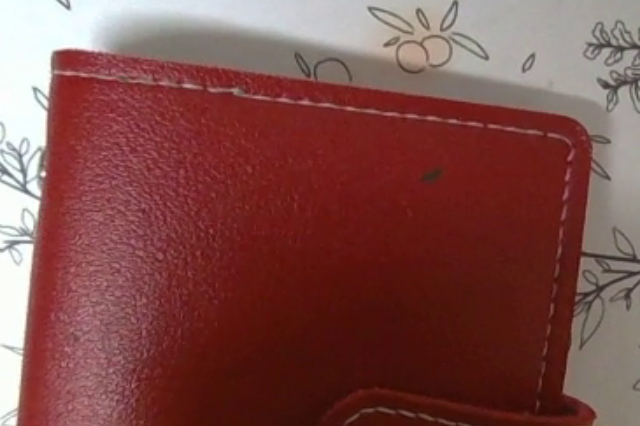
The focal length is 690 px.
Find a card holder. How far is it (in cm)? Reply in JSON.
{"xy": [304, 256], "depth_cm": 9.4}
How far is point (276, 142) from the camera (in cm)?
9.3
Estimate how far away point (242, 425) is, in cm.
9.4
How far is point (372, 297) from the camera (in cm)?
9.5
